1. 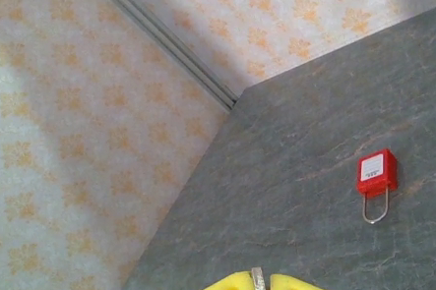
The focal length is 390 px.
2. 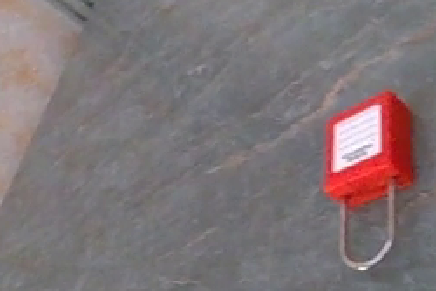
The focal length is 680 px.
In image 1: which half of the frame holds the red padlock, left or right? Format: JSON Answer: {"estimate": "right"}
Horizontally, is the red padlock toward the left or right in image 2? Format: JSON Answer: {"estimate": "right"}
